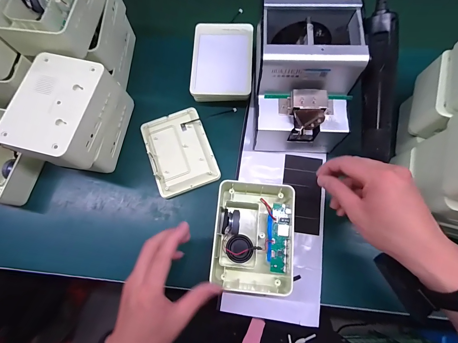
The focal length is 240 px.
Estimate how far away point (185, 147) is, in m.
0.40
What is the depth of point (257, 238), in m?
0.32
